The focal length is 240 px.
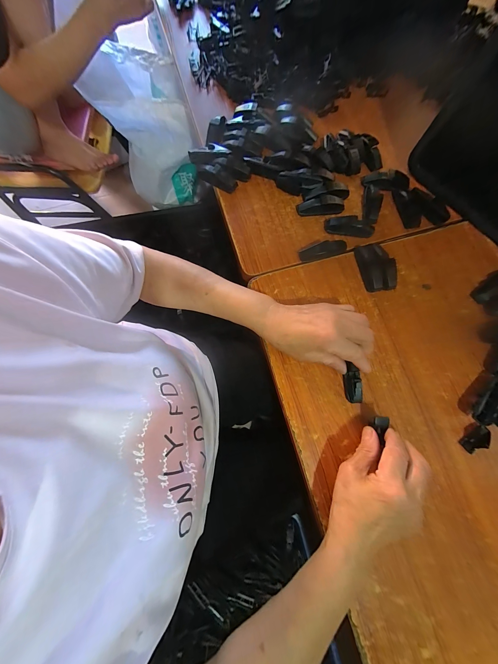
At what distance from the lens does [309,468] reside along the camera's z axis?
0.299 m

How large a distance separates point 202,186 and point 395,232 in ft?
2.033

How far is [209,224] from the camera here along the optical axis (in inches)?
30.42

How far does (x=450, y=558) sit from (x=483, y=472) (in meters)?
0.112

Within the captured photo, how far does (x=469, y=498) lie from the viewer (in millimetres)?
298

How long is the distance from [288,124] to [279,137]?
0.107 ft

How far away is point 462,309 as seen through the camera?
35.8 centimetres

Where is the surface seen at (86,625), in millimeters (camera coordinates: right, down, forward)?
(-98, 177, 142)

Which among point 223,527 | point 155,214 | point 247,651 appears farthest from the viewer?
point 155,214

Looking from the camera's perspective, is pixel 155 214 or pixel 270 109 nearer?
pixel 270 109

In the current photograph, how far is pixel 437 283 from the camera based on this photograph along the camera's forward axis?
0.366 metres

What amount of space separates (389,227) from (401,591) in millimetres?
493

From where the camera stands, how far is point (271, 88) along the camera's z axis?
432mm

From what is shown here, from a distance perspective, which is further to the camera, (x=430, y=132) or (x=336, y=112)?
(x=336, y=112)

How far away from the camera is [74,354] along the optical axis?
0.182 m

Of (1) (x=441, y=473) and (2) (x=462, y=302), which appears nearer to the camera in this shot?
(1) (x=441, y=473)

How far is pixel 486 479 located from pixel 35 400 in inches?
19.17

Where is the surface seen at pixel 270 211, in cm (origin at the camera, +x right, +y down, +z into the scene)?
(3.5, -19.8, 38.8)

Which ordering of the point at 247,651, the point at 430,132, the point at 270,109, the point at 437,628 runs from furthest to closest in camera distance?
the point at 270,109, the point at 430,132, the point at 437,628, the point at 247,651

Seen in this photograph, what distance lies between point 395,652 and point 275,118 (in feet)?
2.500

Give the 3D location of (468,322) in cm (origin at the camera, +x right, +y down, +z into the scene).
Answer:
(32.7, -1.4, 35.1)

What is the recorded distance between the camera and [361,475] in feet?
0.852

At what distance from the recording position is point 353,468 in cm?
26.6
